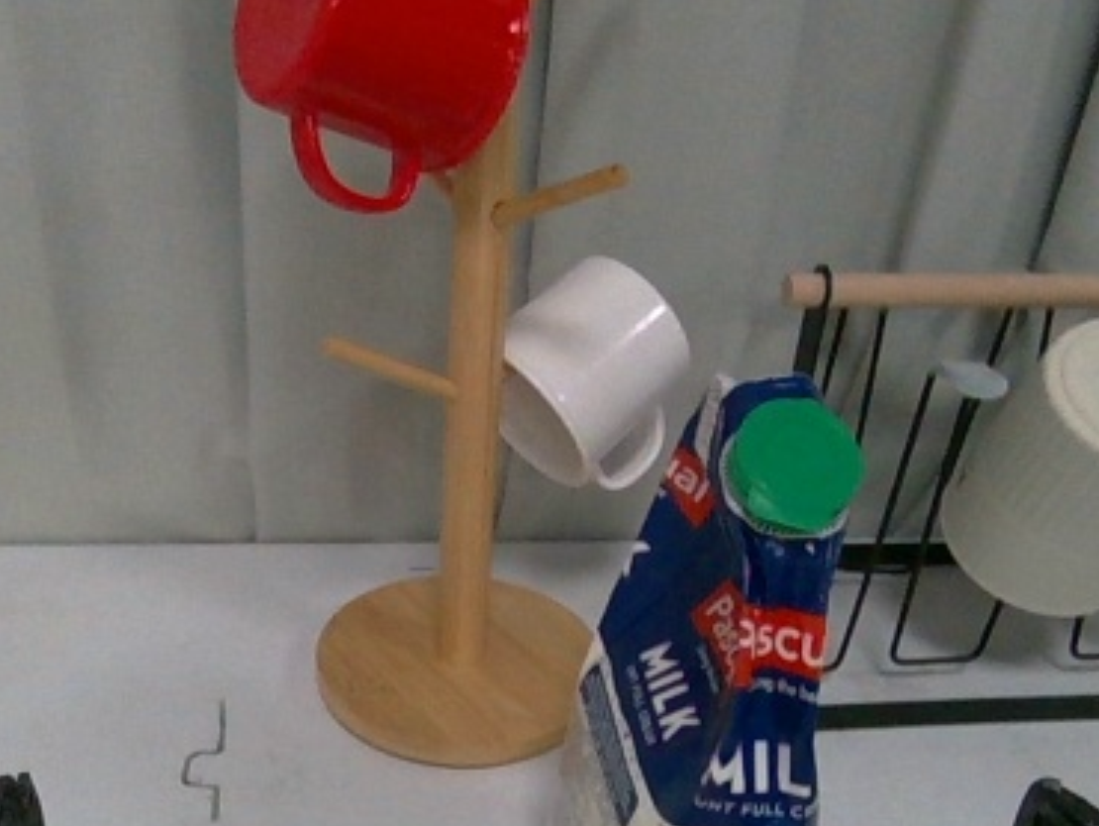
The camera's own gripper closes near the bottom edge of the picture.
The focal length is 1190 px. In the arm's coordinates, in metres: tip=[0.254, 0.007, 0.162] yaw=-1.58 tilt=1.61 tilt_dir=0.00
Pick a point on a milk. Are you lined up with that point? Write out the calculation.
Milk: pixel (696, 744)
Going straight down, the gripper lands: below the image
Gap right in the image ≈ 0.072 m
Gap up in the image ≈ 0.162 m
Image right, in the arm's axes = (cos(yaw), sin(yaw)) = (cos(-1.58), sin(-1.58)) = (-0.009, -1.000)
Image up, in the arm's axes = (-sin(yaw), cos(yaw)) = (1.000, -0.009)
Move = gap right × image right + gap up × image up = 0.072 × (-0.009, -1.000) + 0.162 × (1.000, -0.009) = (0.161, -0.073) m
New position = tip + move = (0.254, 0.007) + (0.161, -0.073) = (0.415, -0.066) m
Length of the move = √(0.161² + (-0.073)²) = 0.177 m
Lined up (within 0.02 m)? 0.177 ≥ 0.02, so no
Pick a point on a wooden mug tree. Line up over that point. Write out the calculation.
Wooden mug tree: pixel (473, 402)
Going straight down, the gripper lands: below the image
Gap right in the image ≈ 0.023 m
Gap up in the image ≈ 0.336 m
Image right, in the arm's axes = (cos(yaw), sin(yaw)) = (cos(-1.58), sin(-1.58)) = (-0.009, -1.000)
Image up, in the arm's axes = (-sin(yaw), cos(yaw)) = (1.000, -0.009)
Move = gap right × image right + gap up × image up = 0.023 × (-0.009, -1.000) + 0.336 × (1.000, -0.009) = (0.336, -0.026) m
New position = tip + move = (0.254, 0.007) + (0.336, -0.026) = (0.590, -0.019) m
Length of the move = √(0.336² + (-0.026)²) = 0.337 m
Already lined up (within 0.02 m)? 0.337 ≥ 0.02, so no
